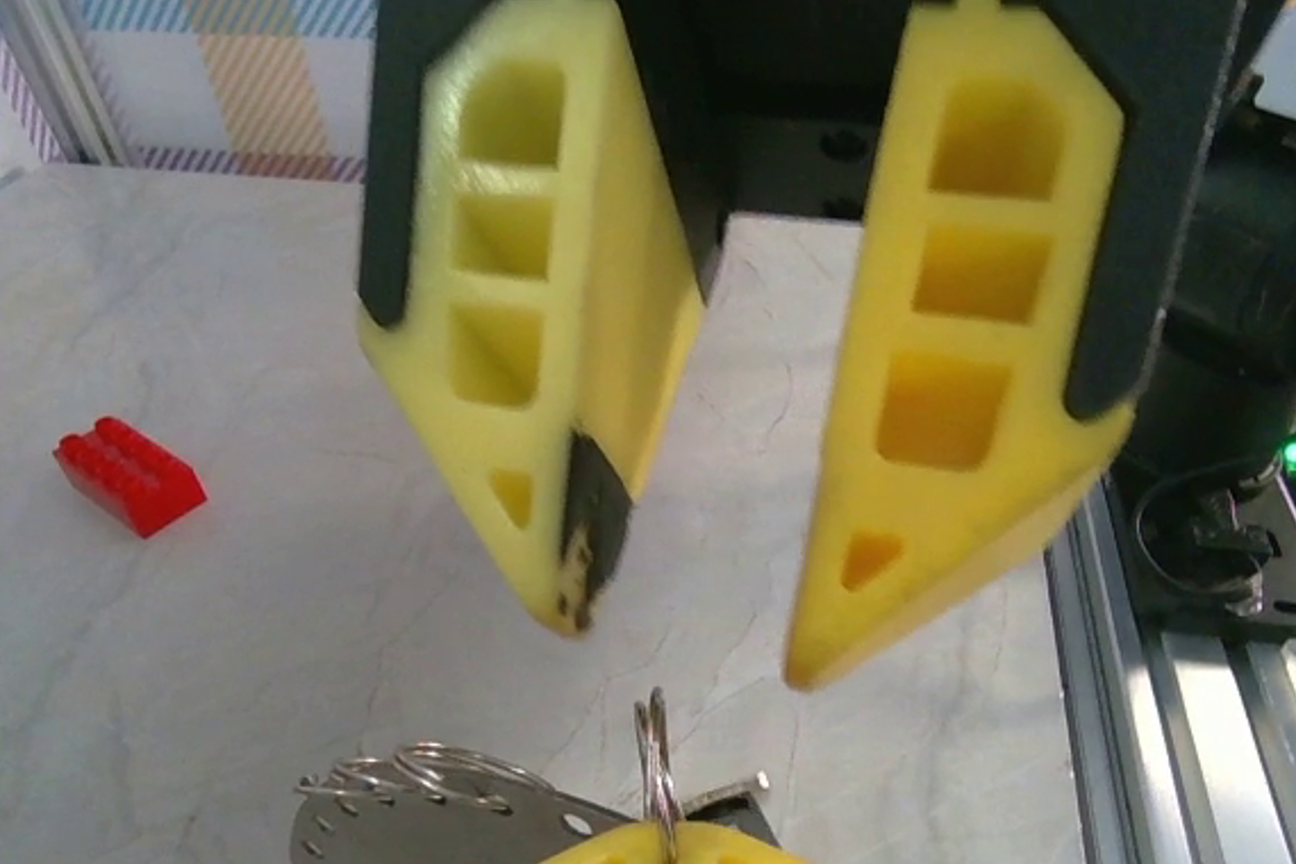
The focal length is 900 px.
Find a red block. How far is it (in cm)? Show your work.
Position in the image: (110, 462)
Edge pixels: (105, 507), (153, 443)
Apparent size = √((153 − 105)² + (507 − 443)²) = 80 px
Physical size ≈ 3.3 cm
Distance = focal length × physical size / apparent size = 900 × 3.3 / 80 = 37.1 cm
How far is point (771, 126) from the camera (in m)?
0.124
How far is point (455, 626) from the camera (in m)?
0.342
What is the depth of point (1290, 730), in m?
0.301
